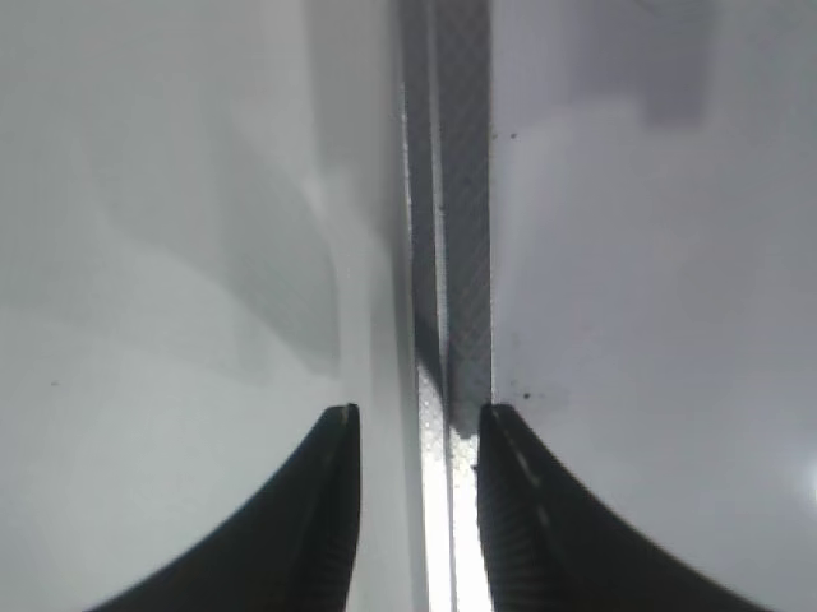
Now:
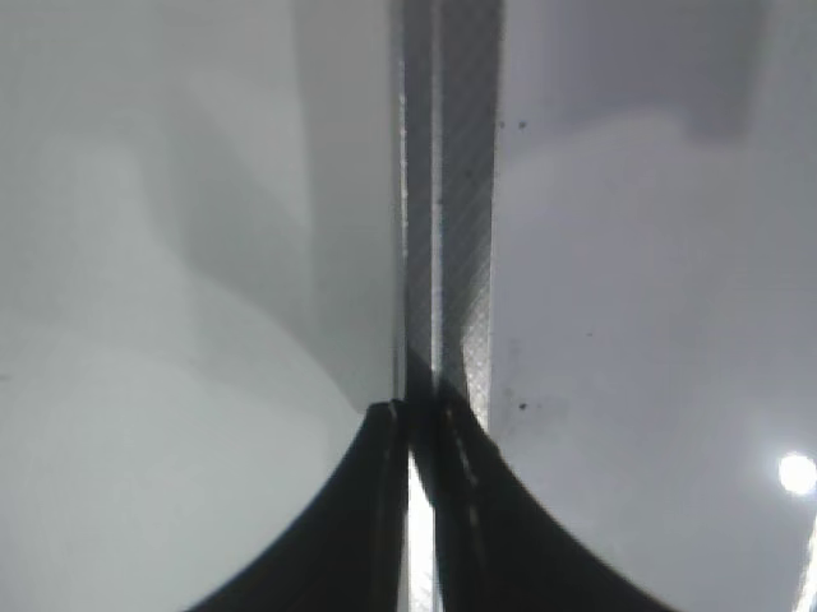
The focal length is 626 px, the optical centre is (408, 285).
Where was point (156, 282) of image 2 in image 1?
[191, 294]
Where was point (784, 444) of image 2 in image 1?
[775, 437]
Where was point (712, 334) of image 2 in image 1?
[699, 332]
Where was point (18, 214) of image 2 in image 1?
[71, 237]
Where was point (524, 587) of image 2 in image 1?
on the gripper
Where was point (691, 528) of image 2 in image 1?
[692, 521]
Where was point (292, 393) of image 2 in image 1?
[314, 394]
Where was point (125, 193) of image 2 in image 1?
[165, 215]
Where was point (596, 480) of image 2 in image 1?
[598, 473]
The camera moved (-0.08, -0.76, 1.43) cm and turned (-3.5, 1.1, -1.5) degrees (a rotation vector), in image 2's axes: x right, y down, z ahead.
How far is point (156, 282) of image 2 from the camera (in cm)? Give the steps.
In image 1: (191, 294)
Lens distortion: small
With the camera's turn undone = (191, 294) rotated by (3.5, -1.1, 1.5) degrees = (177, 250)
Disparity in y = 250 - 282 = -32 px
Pixels from centre = 250 - 285 = -35 px
Depth = (focal length * move down - pixels from centre * move ahead) / disparity = (626 * (-0.76) - (-35) * 1.43) / (-32) = (-475.76 - (-50.05)) / (-32) = -425.71 / (-32) = 13.3 cm
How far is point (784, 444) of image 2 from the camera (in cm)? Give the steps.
In image 1: (775, 437)
Lens distortion: small
With the camera's turn undone = (775, 437) rotated by (3.5, -1.1, 1.5) degrees = (751, 405)
Disparity in y = 405 - 444 = -39 px
Pixels from centre = 405 - 285 = 120 px
Depth = (focal length * move down - pixels from centre * move ahead) / disparity = (626 * (-0.76) - 120 * 1.43) / (-39) = (-475.76 - 171.6) / (-39) = -647.36 / (-39) = 16.6 cm
